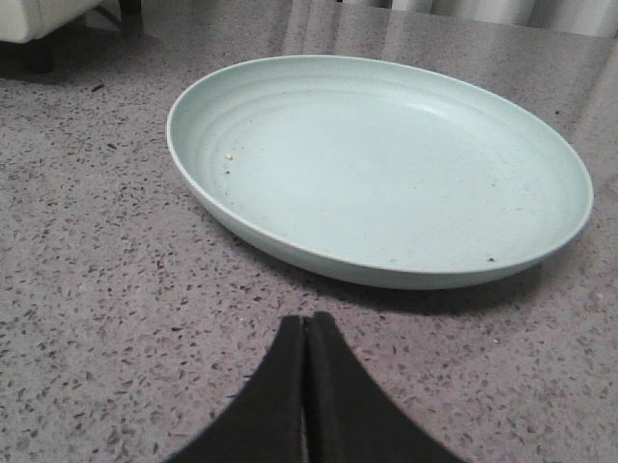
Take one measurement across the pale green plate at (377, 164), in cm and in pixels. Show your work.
Actual size ~ 18.2 cm
Edge pixels: (166, 131), (589, 216)
Size in pixels = sqrt((589 - 166)**2 + (216 - 131)**2) = 431 px
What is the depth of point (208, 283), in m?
0.182
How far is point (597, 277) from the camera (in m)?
0.209
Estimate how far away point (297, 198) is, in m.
0.228
